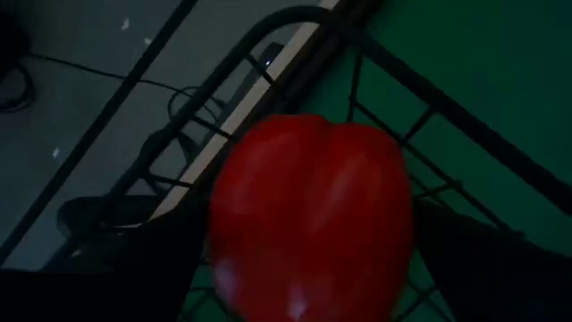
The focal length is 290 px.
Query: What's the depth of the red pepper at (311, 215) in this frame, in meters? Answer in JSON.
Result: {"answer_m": 0.086}
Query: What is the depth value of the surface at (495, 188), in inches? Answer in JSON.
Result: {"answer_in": 6.6}
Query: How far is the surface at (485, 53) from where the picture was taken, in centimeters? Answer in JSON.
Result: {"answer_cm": 17.8}
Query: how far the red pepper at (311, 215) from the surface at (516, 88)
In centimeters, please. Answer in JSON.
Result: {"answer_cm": 16.6}
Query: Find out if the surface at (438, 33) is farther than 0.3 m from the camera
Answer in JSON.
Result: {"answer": false}
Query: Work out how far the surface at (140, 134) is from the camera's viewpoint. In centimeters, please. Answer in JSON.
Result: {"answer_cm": 133.3}
